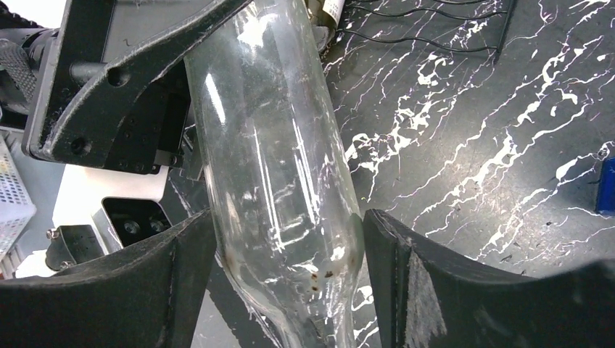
| camera depth of the spot at column 324, row 233 | 12.3 cm |
| range delta the spot at column 570, row 108 minus the spot at column 82, row 77 | 20.9 cm |
| closer one (the spot at column 473, row 40, the spot at column 38, row 132) | The spot at column 38, row 132 |
| camera range to the spot at column 519, row 129 | 35.1 cm |
| the spot at column 288, row 88 observed depth | 12.6 cm |
